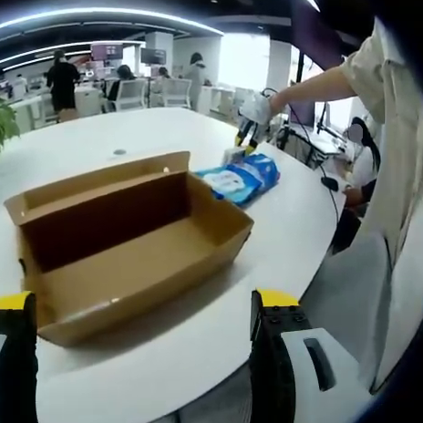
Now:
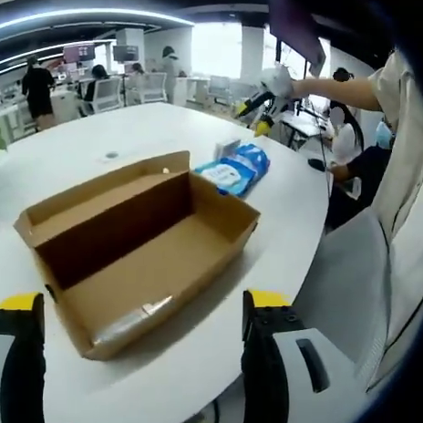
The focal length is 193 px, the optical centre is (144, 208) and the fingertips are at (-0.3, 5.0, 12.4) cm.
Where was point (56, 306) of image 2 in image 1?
[22, 279]
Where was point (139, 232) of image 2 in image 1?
[129, 227]
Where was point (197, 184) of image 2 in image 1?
[193, 186]
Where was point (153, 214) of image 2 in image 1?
[145, 210]
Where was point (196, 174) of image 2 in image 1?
[195, 176]
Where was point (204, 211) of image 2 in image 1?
[199, 214]
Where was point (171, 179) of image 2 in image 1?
[166, 176]
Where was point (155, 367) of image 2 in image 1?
[124, 361]
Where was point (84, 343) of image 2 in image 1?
[45, 323]
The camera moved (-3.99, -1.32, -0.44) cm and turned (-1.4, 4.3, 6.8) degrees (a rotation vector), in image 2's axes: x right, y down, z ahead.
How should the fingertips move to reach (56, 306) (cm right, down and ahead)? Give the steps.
In image 1: (22, 279)
Lens distortion: too large to triangulate
Depth ≈ 16.4 cm
Right of the camera ≈ -9.0 cm
Down from the camera ≈ 10.0 cm
From the fingertips = (right, down, depth) - fingertips = (-9.0, 10.0, 16.4) - (-0.3, 5.0, 12.4) = (-8.7, 5.0, 4.0) cm
Would the fingertips close on that exact spot? no
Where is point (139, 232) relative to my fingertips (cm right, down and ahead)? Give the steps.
In image 1: (129, 227)
Lens distortion: small
With the camera's turn undone = (129, 227) rotated by (1.4, -4.3, -6.8) degrees = (116, 225)
Shift in x = 116 - 139 = -23 px
Pixels from centre = 116 - 144 = -28 px
Depth = (focal length × move right - pixels from centre × move ahead) / shift = (193 × (-3.99) - (-28) × (-0.44)) / (-23) = (-770.07 - 12.32) / (-23) = -782.39 / (-23) = 34.0 cm
Right of the camera ≈ -0.7 cm
Down from the camera ≈ 4.3 cm
From the fingertips = (right, down, depth) - fingertips = (-0.7, 4.3, 34.0) - (-0.3, 5.0, 12.4) = (-0.4, -0.7, 21.6) cm
Would the fingertips close on that exact spot? no
